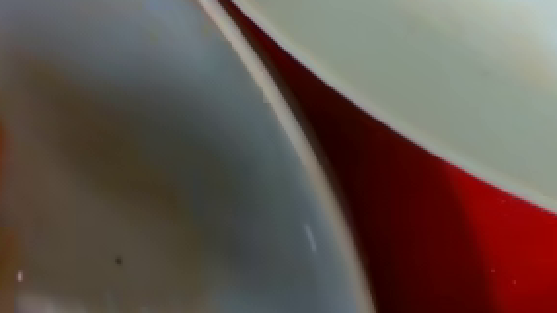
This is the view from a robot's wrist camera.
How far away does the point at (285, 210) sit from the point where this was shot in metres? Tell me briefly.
About 0.098 meters.

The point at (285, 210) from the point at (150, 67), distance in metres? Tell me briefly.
Just about 0.031 meters.

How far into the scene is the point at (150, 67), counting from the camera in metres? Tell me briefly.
Roughly 0.102 meters from the viewpoint.

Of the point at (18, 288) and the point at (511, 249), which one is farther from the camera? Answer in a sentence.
The farther one is the point at (18, 288).

